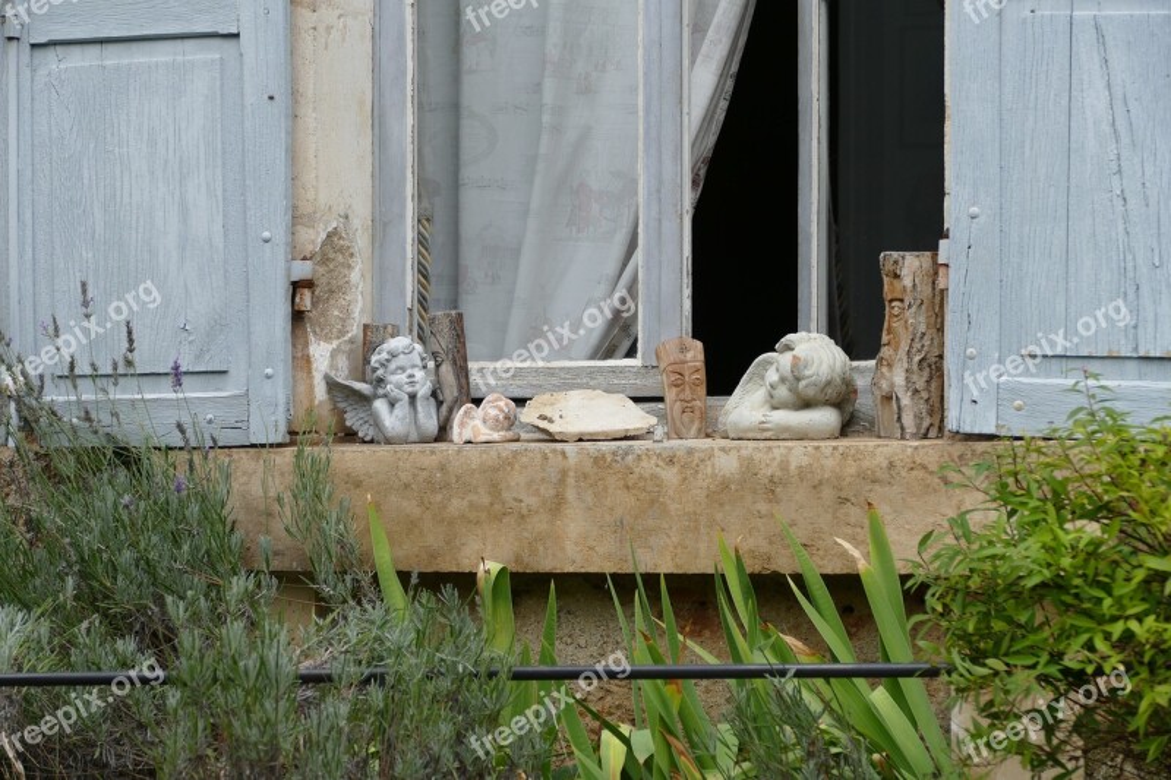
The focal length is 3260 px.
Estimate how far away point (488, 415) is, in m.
8.555
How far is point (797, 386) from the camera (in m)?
8.195
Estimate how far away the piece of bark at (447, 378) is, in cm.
873.4
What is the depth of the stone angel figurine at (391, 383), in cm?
853.1
